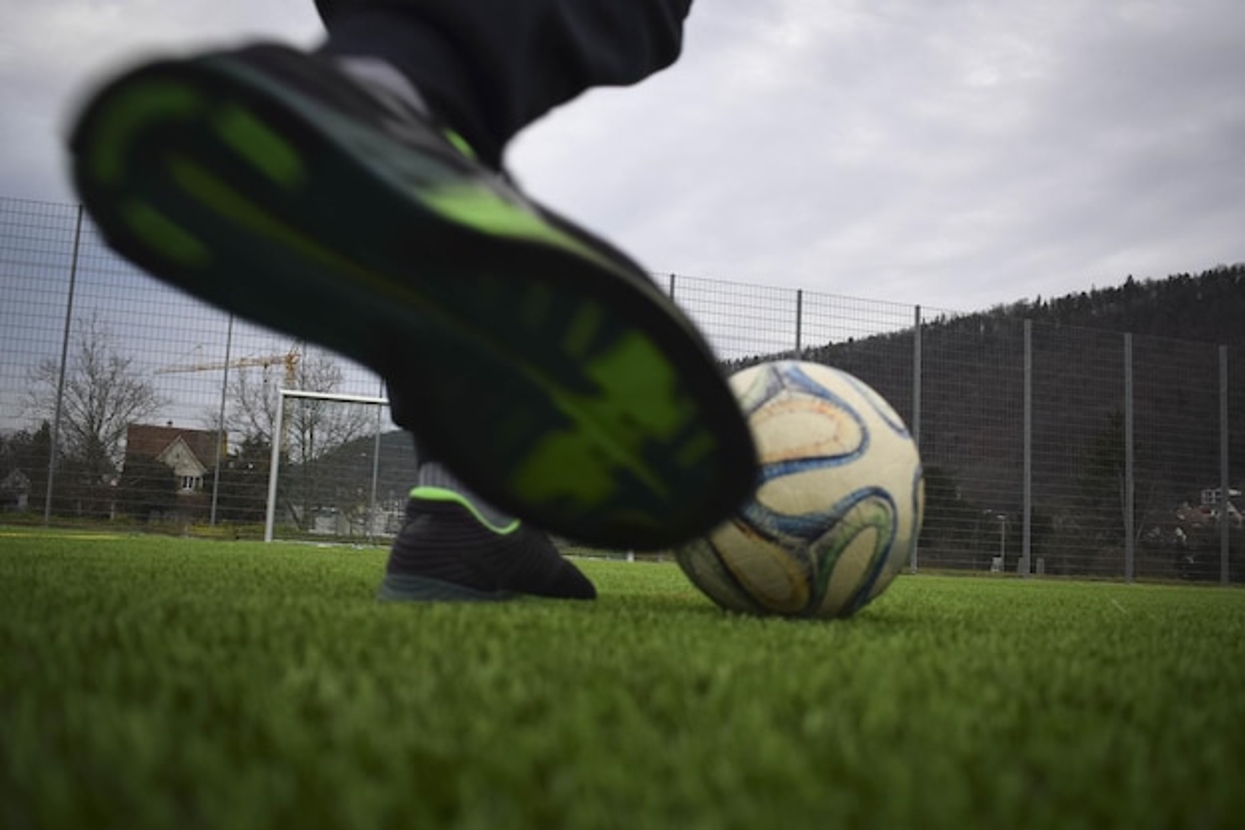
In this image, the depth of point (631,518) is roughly 1.03 m.
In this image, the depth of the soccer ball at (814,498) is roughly 1.18 m.
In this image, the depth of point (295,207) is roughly 0.98 m.
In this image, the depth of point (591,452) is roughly 1.02 m.
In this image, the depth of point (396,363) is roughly 1.01 m.
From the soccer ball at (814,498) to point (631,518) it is 0.22 m.
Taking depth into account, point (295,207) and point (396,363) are 0.13 m apart.
